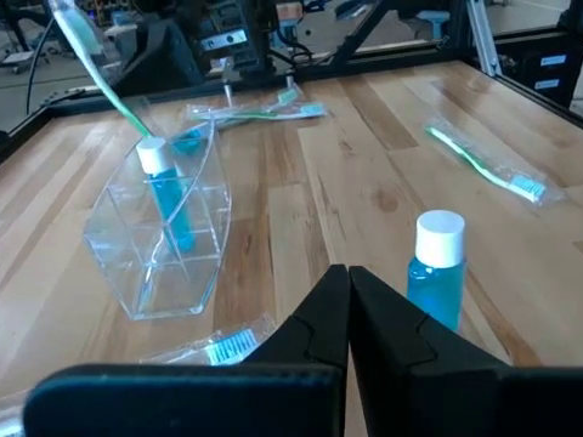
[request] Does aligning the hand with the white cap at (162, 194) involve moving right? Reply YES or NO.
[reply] NO
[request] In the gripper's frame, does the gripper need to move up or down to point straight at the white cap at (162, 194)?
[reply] down
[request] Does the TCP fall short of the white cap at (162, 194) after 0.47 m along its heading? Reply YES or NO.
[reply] NO
